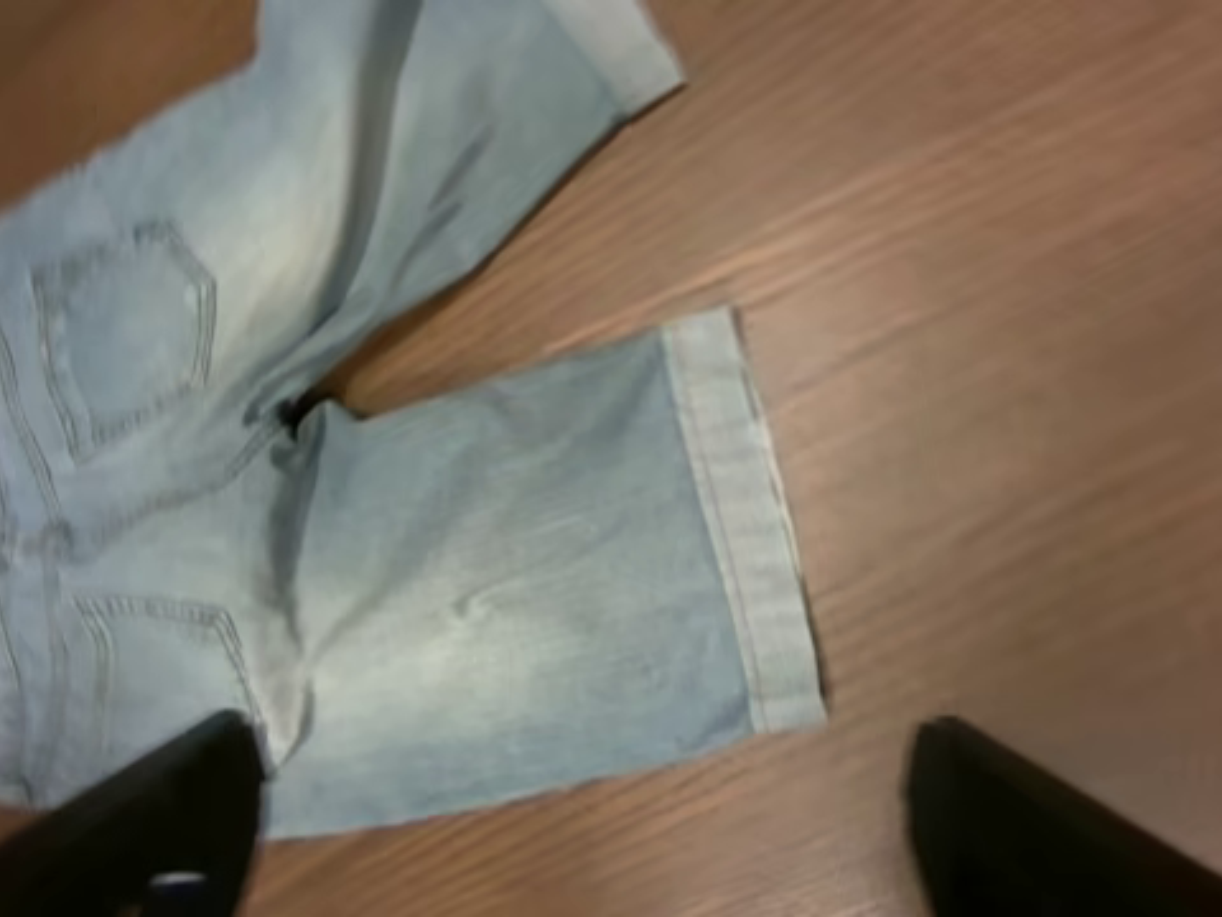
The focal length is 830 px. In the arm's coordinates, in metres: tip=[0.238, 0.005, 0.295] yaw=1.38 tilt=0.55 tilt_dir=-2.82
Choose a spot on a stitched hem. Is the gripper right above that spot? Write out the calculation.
Stitched hem: pixel (719, 406)
Going straight down, the gripper lands at: (775, 560)
Offset right in the image ≈ -0.026 m
Offset up in the image ≈ 0.073 m
Image right, in the arm's axes = (cos(yaw), sin(yaw)) = (cos(1.38), sin(1.38)) = (0.190, 0.982)
Image up, in the arm's axes = (-sin(yaw), cos(yaw)) = (-0.982, 0.190)
Move = offset right × image right + offset up × image up = -0.026 × (0.190, 0.982) + 0.073 × (-0.982, 0.190) = (-0.077, -0.012) m
New position = tip + move = (0.238, 0.005) + (-0.077, -0.012) = (0.161, -0.007) m
Length of the move = √((-0.077)² + (-0.012)²) = 0.078 m
Lined up (within 0.02 m)? 0.078 ≥ 0.02, so no
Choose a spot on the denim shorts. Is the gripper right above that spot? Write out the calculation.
Denim shorts: pixel (469, 582)
Going straight down, the gripper lands at: (775, 560)
Offset right in the image ≈ -0.159 m
Offset up in the image ≈ -0.016 m
Image right, in the arm's axes = (cos(yaw), sin(yaw)) = (cos(1.38), sin(1.38)) = (0.190, 0.982)
Image up, in the arm's axes = (-sin(yaw), cos(yaw)) = (-0.982, 0.190)
Move = offset right × image right + offset up × image up = -0.159 × (0.190, 0.982) + (-0.016) × (-0.982, 0.190) = (-0.014, -0.159) m
New position = tip + move = (0.238, 0.005) + (-0.014, -0.159) = (0.224, -0.154) m
Length of the move = √((-0.014)² + (-0.159)²) = 0.160 m
Lined up (within 0.02 m)? 0.160 ≥ 0.02, so no
